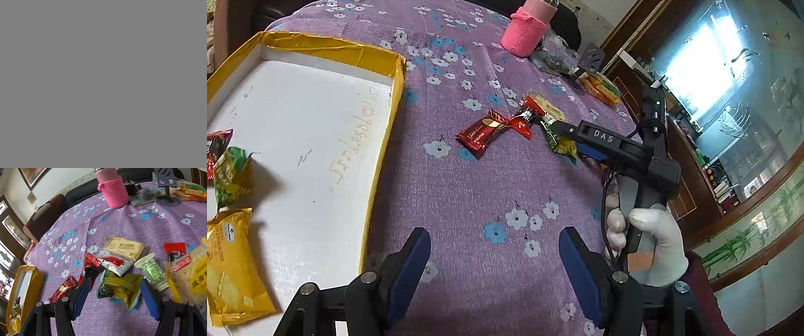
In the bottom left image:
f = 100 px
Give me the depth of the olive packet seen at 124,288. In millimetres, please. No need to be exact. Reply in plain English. The range from the camera to the olive packet seen at 124,288 is 109 millimetres.
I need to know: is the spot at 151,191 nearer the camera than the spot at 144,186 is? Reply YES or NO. YES
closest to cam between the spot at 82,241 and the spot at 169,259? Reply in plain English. Of the spot at 82,241 and the spot at 169,259, nearest the camera position is the spot at 169,259.
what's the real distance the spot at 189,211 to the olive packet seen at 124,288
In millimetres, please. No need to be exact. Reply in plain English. The spot at 189,211 and the olive packet seen at 124,288 are 244 millimetres apart.
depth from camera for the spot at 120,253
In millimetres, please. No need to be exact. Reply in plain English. The range from the camera to the spot at 120,253 is 164 millimetres.
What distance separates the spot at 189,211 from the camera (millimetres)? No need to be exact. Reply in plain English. In this image, the depth of the spot at 189,211 is roughly 152 millimetres.
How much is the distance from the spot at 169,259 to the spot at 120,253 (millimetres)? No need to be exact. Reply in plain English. The spot at 169,259 and the spot at 120,253 are 82 millimetres apart.
